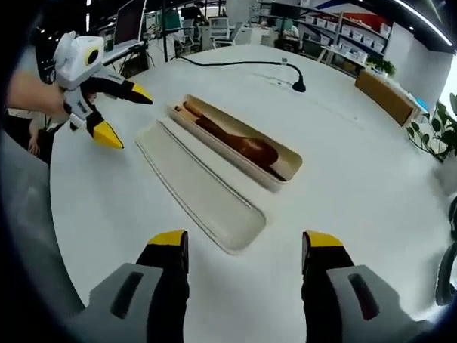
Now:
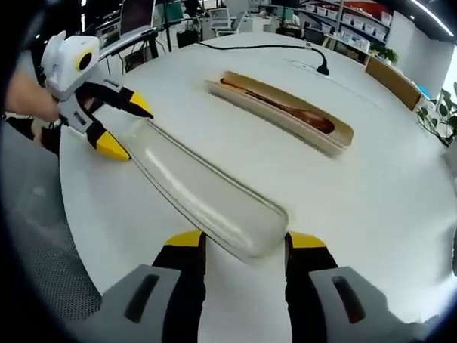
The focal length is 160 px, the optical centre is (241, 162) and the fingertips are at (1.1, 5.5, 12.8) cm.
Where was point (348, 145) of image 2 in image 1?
[288, 179]
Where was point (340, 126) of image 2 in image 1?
[286, 155]
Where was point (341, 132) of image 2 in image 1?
[288, 161]
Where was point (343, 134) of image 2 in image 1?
[290, 164]
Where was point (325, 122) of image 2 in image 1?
[265, 152]
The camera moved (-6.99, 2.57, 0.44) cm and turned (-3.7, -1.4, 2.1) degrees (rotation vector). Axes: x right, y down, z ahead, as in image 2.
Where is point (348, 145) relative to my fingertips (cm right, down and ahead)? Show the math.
In image 1: (288, 179)
Lens distortion: too large to triangulate
Estimated depth ≈ 15.7 cm
Right of the camera ≈ 12.6 cm
Down from the camera ≈ -1.9 cm
Offset = (right, down, depth) - fingertips = (12.6, -1.9, 15.7) - (1.1, 5.5, 12.8) = (11.5, -7.4, 2.9) cm
Would closing now pinch that exact spot? no
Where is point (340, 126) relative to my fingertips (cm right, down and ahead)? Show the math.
In image 1: (286, 155)
Lens distortion: too large to triangulate
Estimated depth ≈ 18.0 cm
Right of the camera ≈ 13.1 cm
Down from the camera ≈ -4.7 cm
Offset = (right, down, depth) - fingertips = (13.1, -4.7, 18.0) - (1.1, 5.5, 12.8) = (12.0, -10.2, 5.2) cm
Would closing now pinch that exact spot? no
